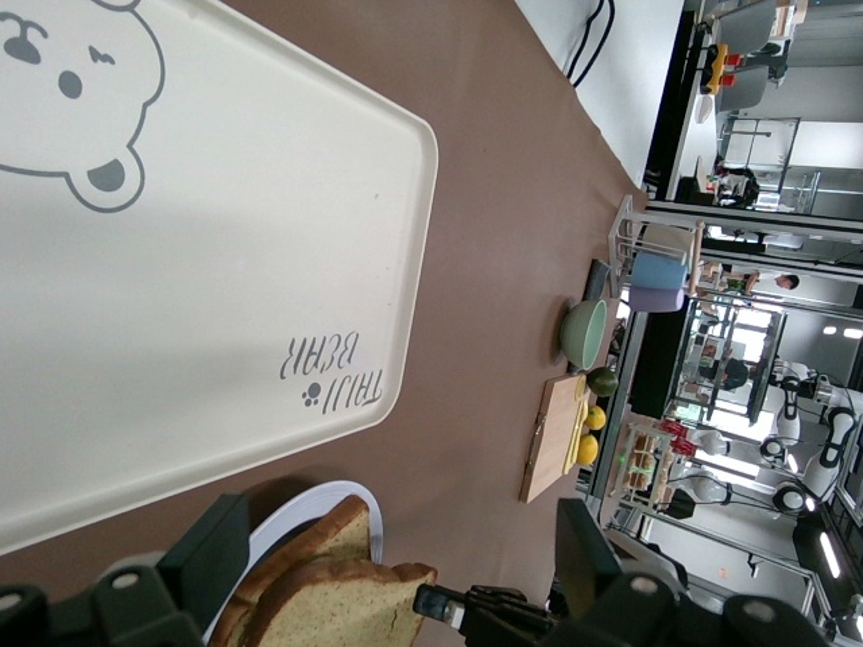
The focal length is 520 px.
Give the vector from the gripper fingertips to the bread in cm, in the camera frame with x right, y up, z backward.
-6.0, -15.3, -23.5
